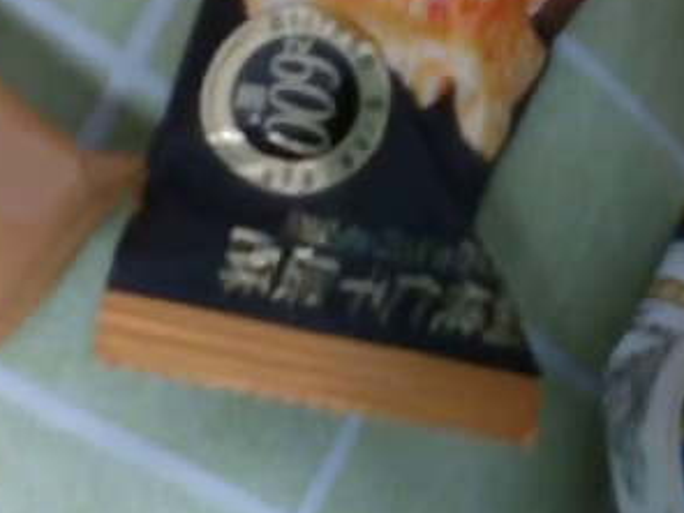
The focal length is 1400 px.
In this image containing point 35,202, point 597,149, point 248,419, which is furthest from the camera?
point 597,149

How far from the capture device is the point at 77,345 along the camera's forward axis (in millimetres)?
171

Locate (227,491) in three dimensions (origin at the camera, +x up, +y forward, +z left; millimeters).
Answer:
(-30, 181, 15)

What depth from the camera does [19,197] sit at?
15.1cm

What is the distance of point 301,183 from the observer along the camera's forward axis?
0.539ft

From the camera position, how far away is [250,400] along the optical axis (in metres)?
0.183

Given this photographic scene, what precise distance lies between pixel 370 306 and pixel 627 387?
0.051 m

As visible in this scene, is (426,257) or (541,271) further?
(541,271)

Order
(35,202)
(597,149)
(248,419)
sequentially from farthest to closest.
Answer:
(597,149) > (248,419) > (35,202)

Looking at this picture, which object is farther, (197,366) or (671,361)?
(671,361)

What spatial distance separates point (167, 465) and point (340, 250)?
0.036m

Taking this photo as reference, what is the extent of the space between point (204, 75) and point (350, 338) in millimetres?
35

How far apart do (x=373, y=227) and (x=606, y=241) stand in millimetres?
62

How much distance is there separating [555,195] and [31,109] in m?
0.086

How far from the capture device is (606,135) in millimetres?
217

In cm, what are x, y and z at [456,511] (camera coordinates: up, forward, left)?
(-3.7, 19.9, -1.6)

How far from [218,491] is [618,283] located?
0.074 m

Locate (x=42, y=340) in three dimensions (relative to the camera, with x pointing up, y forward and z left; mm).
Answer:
(-10, 169, 36)

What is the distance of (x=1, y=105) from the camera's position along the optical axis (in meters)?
0.152

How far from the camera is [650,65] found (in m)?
0.222

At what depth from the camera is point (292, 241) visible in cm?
16.3

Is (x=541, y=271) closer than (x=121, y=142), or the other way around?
(x=121, y=142)

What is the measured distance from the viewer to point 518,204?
0.680 feet
